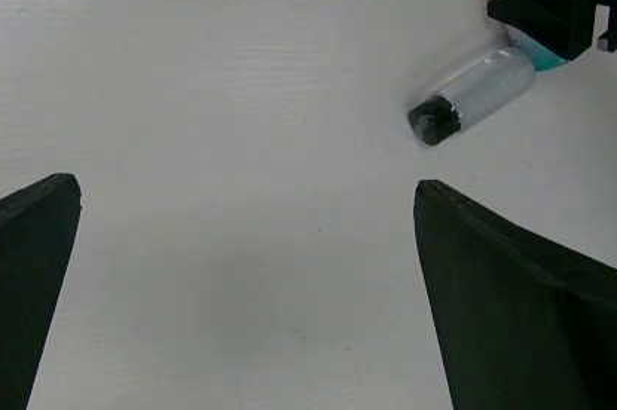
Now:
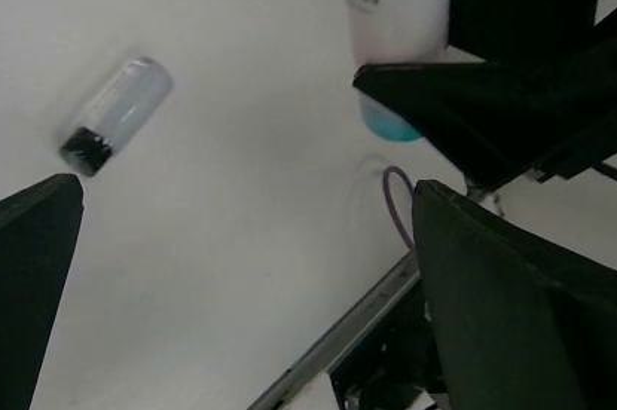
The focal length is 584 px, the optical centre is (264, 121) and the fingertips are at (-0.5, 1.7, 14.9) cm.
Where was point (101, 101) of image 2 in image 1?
[458, 80]
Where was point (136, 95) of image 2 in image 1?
[496, 81]
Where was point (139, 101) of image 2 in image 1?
[498, 87]
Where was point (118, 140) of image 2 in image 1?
[471, 116]
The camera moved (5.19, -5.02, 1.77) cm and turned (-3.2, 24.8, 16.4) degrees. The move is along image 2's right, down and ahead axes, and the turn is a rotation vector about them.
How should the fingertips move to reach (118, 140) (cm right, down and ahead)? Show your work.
Match in image 1: (471, 116)
Lens distortion: small
Corrected for the turn = (471, 116) rotated by (3.2, -24.8, -16.4) degrees = (200, 64)
Disparity in x = 200 − 118 = 82 px
Pixels from centre = 200 − 264 = -64 px
Depth = (focal length × move right − pixels from centre × move ahead) ÷ disparity = (584 × 5.19 − (-64) × 1.77) ÷ 82 = (3030.96 − (-113.28)) ÷ 82 = 3144.24 ÷ 82 = 38.3 cm
Right of the camera = (x − centre x) × depth ÷ focal length = (118 − 264) × 38.3 ÷ 584 = -9.6 cm
Down from the camera = (y − centre y) × depth ÷ focal length = (140 − 121) × 38.3 ÷ 584 = 1.2 cm
Offset = (right, down, depth) − fingertips = (-9.6, 1.2, 38.3) − (-0.5, 1.7, 14.9) = (-9.1, -0.5, 23.4) cm
If I closed now, would that point be between the fingertips? no
